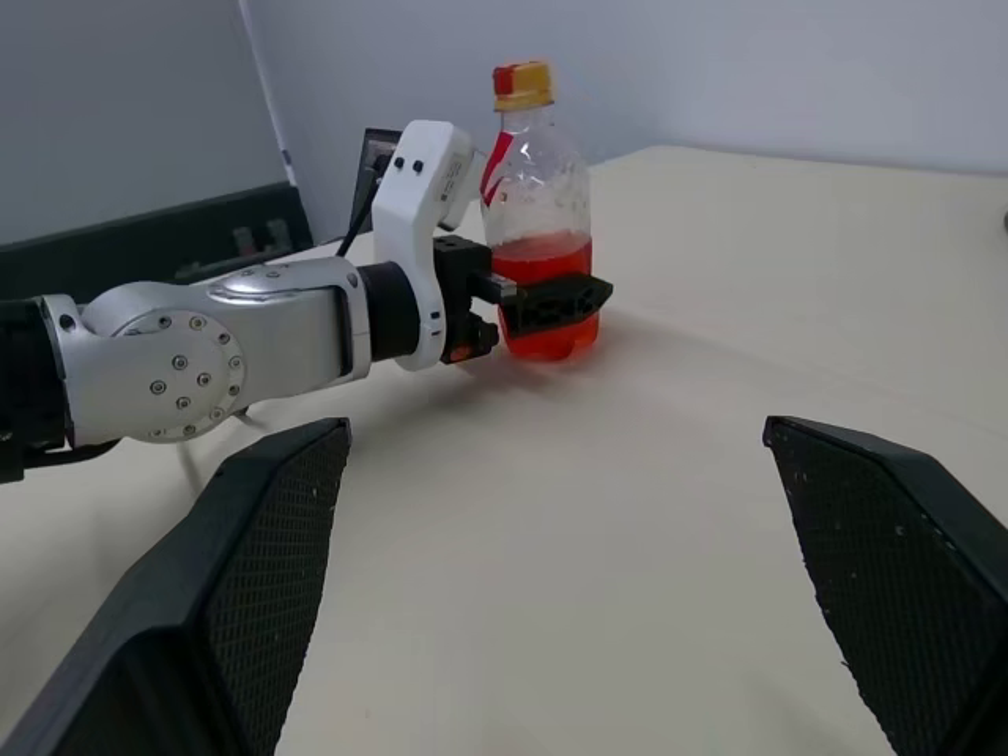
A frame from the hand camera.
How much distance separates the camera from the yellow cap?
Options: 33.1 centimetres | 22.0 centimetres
33.1 centimetres
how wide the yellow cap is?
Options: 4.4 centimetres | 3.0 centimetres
3.0 centimetres
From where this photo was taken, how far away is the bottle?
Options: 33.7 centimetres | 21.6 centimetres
33.7 centimetres
